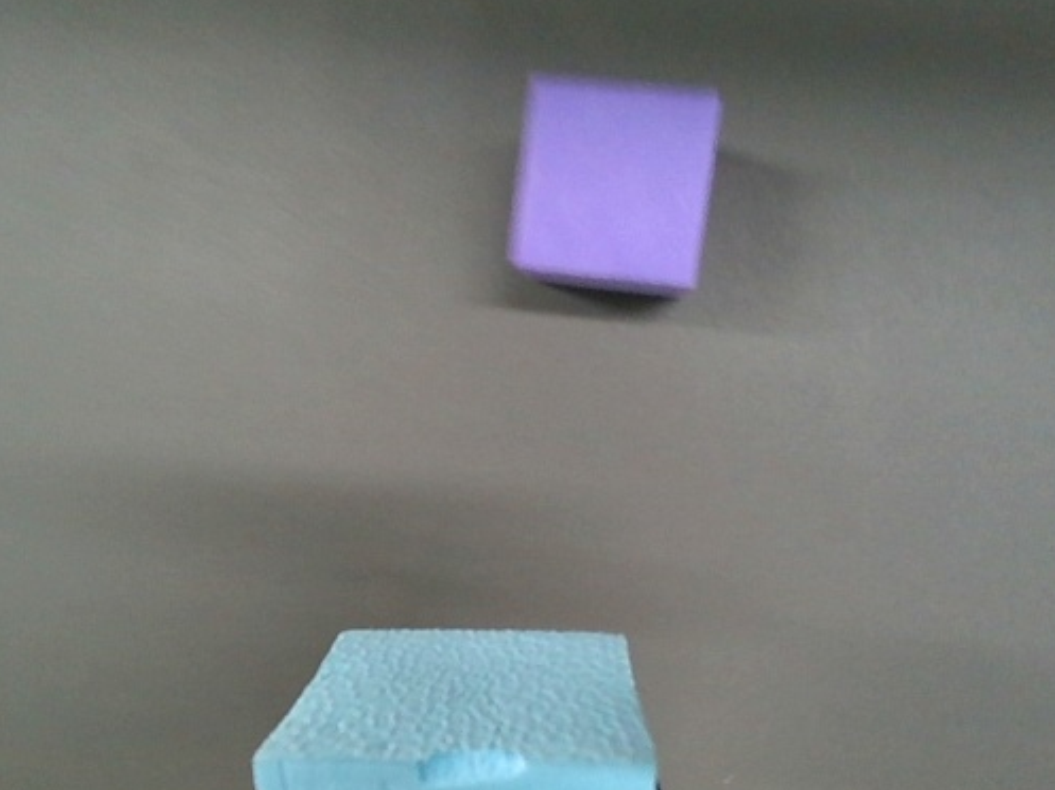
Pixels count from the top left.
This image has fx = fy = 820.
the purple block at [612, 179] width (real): 2.5 inches.
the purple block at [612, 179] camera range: 10.6 inches.
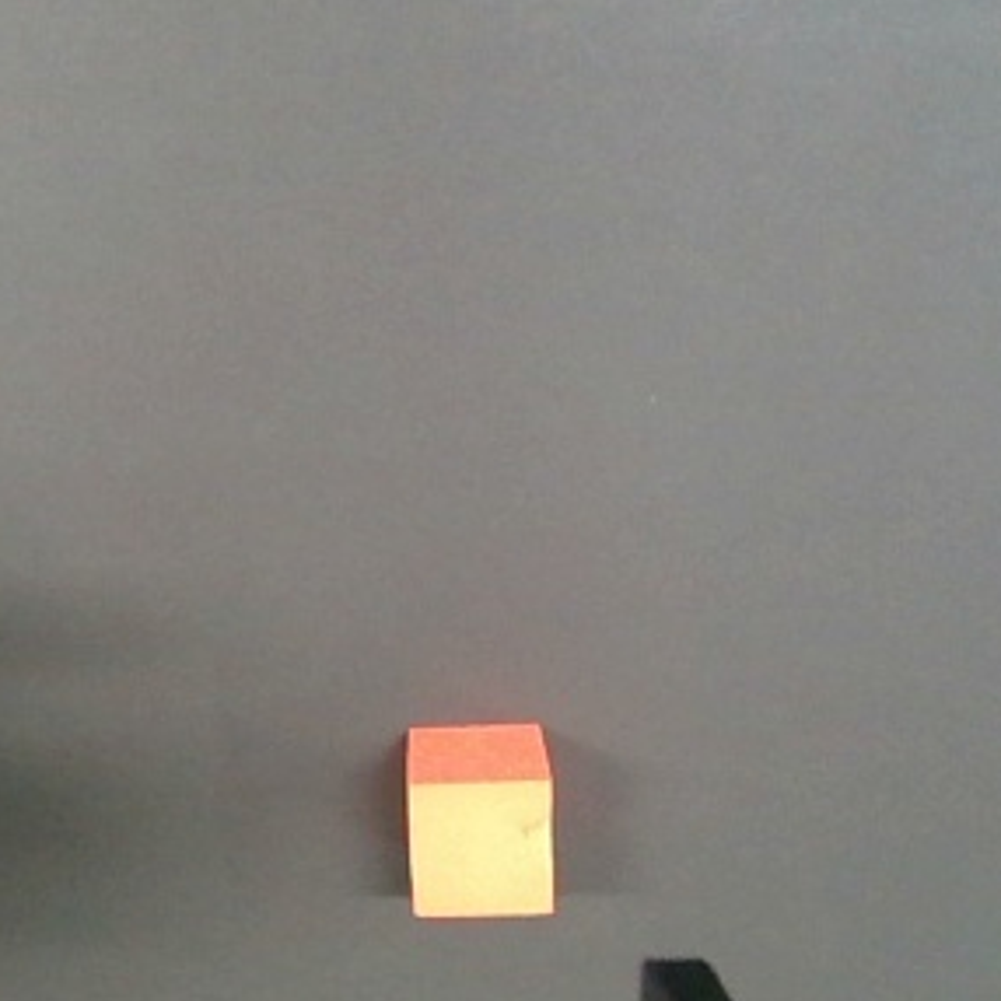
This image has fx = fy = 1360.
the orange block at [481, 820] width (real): 2.4 inches.
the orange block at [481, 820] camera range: 22.3 inches.
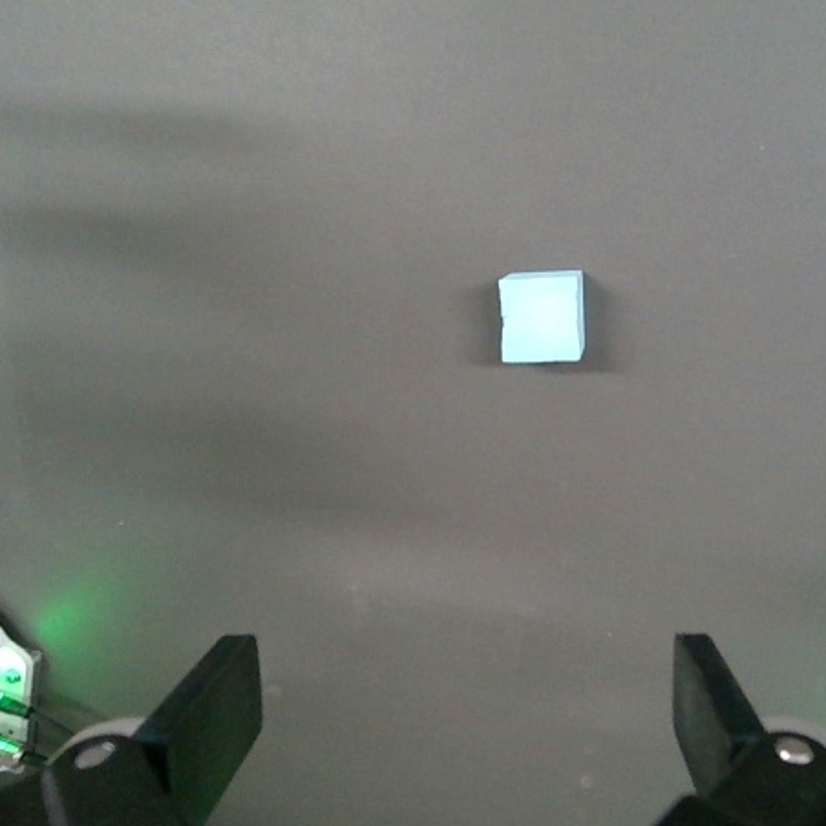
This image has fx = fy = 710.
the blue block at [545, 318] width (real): 2.6 inches.
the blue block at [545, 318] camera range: 20.6 inches.
